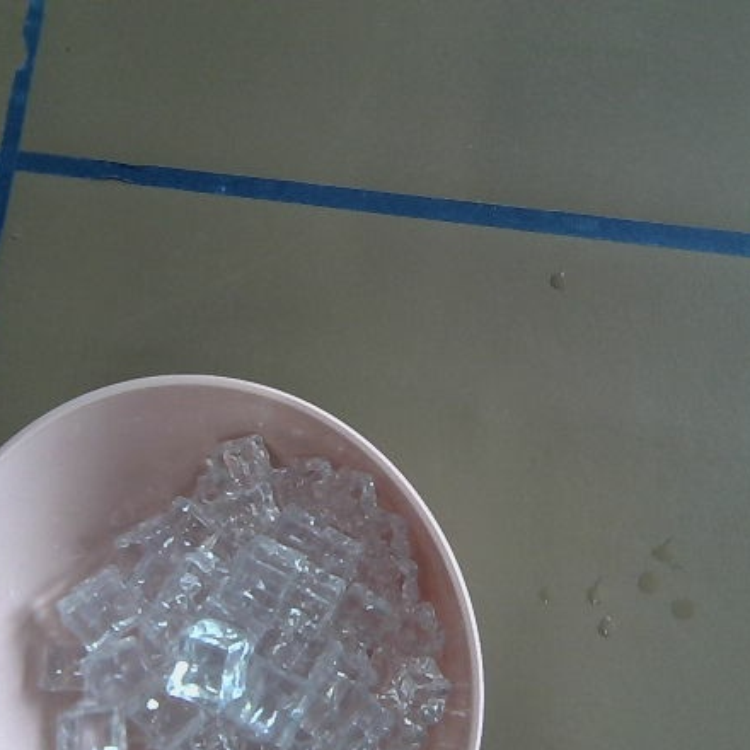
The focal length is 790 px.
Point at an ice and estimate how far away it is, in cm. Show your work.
Pixel: (89, 732)
Endpoints: (57, 740), (126, 728)
Apparent span = sqrt((126 - 57)^2 + (740 - 728)^2) = 70 px
Real span: about 2.8 cm
Distance = focal length * real span / apparent span = 790 * 2.8 / 70 = 31.6 cm
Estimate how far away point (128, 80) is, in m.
0.380
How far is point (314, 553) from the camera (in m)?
0.315
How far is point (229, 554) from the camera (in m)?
0.319
